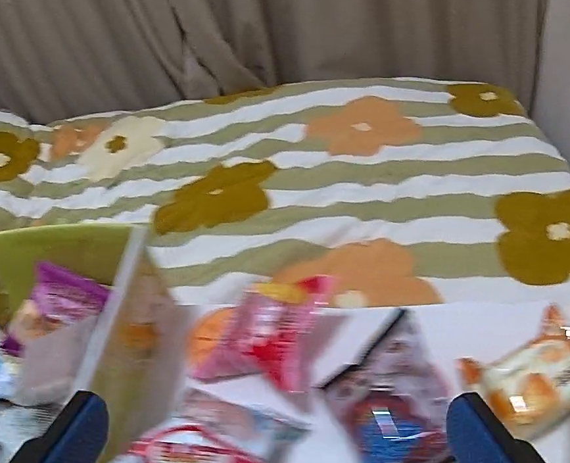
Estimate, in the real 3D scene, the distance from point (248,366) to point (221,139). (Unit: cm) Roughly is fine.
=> About 88 cm apart.
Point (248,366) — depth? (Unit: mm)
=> That's 373 mm.
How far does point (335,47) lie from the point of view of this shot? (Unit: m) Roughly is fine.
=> Depth: 1.35 m.
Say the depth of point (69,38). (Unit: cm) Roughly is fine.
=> Close to 135 cm.
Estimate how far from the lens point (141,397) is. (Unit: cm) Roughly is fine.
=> Roughly 35 cm.
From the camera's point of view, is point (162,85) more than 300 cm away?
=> No.
